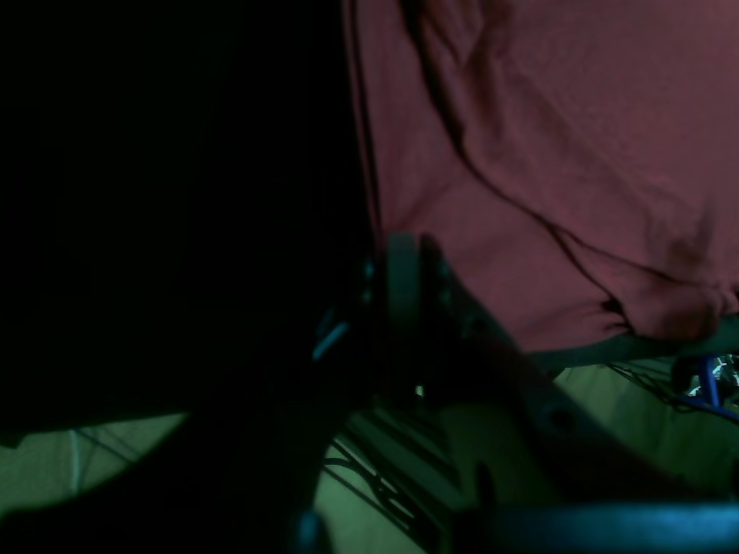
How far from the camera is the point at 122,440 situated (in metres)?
0.807

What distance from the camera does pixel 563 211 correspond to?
229 millimetres

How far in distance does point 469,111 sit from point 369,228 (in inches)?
3.12

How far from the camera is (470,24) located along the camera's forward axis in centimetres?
19.6

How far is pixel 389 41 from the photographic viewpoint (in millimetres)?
174

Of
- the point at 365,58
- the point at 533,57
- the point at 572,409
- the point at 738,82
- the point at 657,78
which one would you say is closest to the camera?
the point at 572,409

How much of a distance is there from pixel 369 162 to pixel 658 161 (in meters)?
0.262

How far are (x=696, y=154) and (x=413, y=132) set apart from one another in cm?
32.0

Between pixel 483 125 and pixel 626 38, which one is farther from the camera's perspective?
pixel 626 38

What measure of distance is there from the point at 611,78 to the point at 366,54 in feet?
0.643

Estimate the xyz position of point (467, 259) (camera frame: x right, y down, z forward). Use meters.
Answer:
(0.046, -0.008, 0.191)

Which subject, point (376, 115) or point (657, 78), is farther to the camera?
point (657, 78)

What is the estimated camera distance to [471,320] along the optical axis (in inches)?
3.39

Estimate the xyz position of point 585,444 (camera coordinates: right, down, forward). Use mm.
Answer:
(31, 24, 58)

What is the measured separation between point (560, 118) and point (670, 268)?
182 mm

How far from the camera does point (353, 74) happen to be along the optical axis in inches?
6.51

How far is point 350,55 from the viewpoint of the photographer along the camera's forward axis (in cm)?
16.4

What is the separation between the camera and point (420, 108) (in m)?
0.188

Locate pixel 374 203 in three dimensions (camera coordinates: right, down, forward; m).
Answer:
(0.003, -0.031, 0.178)

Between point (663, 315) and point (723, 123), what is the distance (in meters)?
0.214

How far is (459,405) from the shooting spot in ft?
0.294

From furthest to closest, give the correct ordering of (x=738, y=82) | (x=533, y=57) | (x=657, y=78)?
(x=738, y=82) → (x=657, y=78) → (x=533, y=57)

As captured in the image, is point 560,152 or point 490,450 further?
point 560,152
